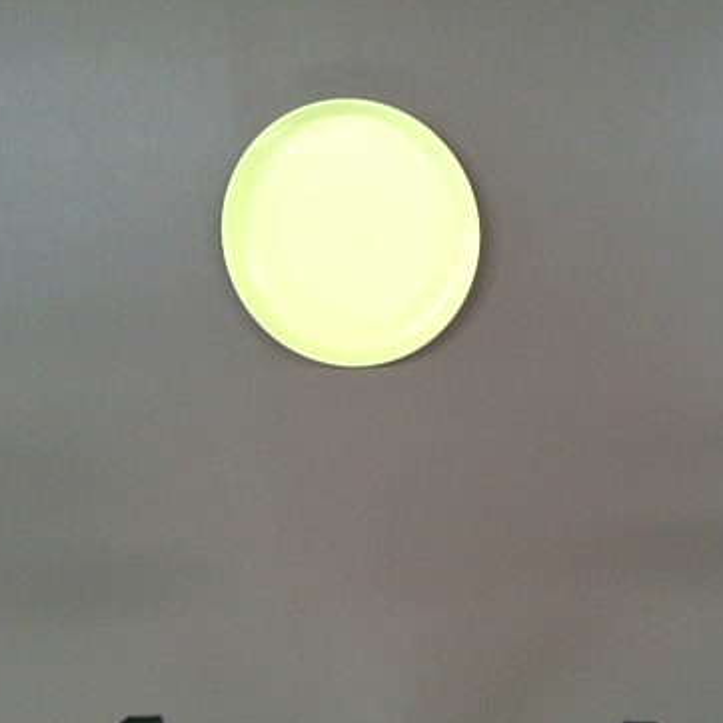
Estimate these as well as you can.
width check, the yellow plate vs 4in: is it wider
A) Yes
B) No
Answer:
A)
